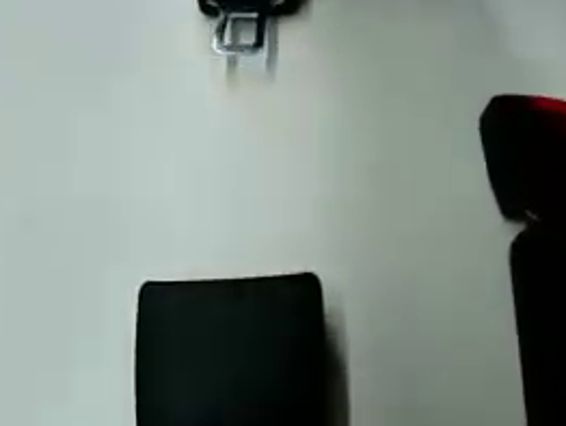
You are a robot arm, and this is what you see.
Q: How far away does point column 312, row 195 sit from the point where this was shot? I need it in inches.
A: Looks like 6.5 inches.
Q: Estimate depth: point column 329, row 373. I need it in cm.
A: Maybe 13.7 centimeters.
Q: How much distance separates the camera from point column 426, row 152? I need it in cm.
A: Roughly 17.4 centimeters.
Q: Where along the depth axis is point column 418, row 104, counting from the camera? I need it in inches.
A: About 7.3 inches.
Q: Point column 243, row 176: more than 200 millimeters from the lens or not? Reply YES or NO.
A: NO
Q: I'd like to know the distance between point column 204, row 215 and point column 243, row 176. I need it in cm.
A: roughly 2.1 centimeters
